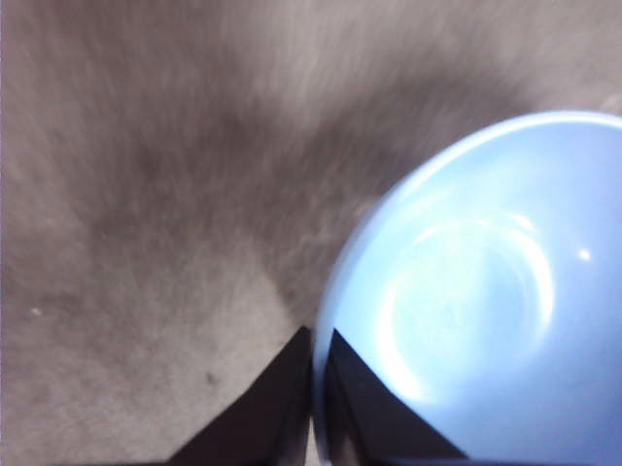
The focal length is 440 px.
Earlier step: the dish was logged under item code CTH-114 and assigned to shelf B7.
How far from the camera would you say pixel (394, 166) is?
around 175 millimeters
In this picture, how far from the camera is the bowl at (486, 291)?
around 163 millimeters
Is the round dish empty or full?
It looks empty.
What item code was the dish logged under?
CTH-114
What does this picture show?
A close view of a shiny light blue bowl or dish on a mottled brown surface, with dark gripper fingers at the bottom edge.
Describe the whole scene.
A glossy, light blue round dish fills much of the right side and runs past the edge of the view. It rests on a blurry, mottled brown-grey surface that is otherwise bare. Dark gripper fingers show at the bottom, by the rim of the dish.
